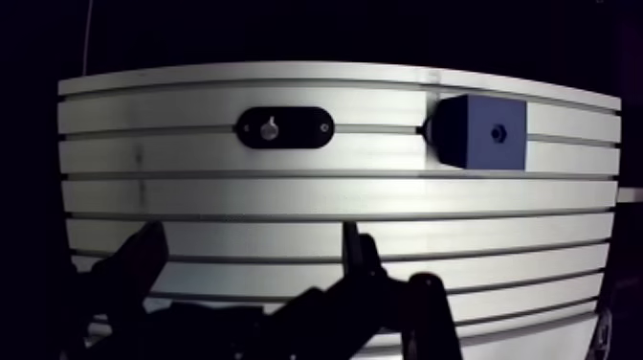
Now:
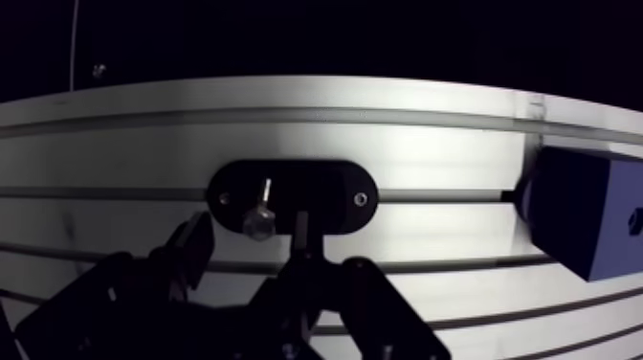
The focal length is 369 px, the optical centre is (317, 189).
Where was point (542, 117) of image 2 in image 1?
[437, 82]
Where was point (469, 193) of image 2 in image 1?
[393, 129]
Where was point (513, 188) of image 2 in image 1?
[421, 124]
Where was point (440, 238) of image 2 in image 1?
[376, 155]
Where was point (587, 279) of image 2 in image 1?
[465, 168]
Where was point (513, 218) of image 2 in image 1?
[423, 144]
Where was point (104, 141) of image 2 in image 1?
[172, 98]
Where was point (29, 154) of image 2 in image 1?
[112, 108]
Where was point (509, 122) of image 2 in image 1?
[416, 85]
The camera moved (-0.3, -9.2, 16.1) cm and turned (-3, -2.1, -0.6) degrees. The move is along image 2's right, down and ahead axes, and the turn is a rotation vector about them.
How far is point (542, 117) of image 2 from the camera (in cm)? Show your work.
Match in image 1: (437, 82)
Lens distortion: too large to triangulate
Depth ≈ 21.9 cm
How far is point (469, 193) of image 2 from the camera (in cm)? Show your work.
Match in image 1: (393, 129)
Lens distortion: too large to triangulate
Depth ≈ 23.7 cm
